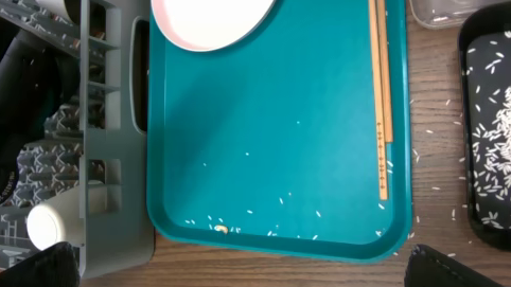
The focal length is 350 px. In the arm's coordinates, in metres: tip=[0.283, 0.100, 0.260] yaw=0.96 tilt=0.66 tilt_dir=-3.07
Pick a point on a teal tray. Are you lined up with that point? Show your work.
Teal tray: at (262, 104)
Going straight down, the gripper lands at: (360, 190)
Gap right in the image ≈ -0.104 m
Gap up in the image ≈ 0.092 m
Image right, in the arm's axes = (cos(yaw), sin(yaw)) = (cos(0.96), sin(0.96)) = (0.574, 0.819)
Image up, in the arm's axes = (-sin(yaw), cos(yaw)) = (-0.819, 0.574)
Move = gap right × image right + gap up × image up = -0.104 × (0.574, 0.819) + 0.092 × (-0.819, 0.574) = (-0.135, -0.032) m
Goal = tip + move = (0.283, 0.100) + (-0.135, -0.032) = (0.148, 0.068) m
Distance to move = √((-0.135)² + (-0.032)²) = 0.139 m
Lined up (within 0.02 m)? 0.139 ≥ 0.02, so no
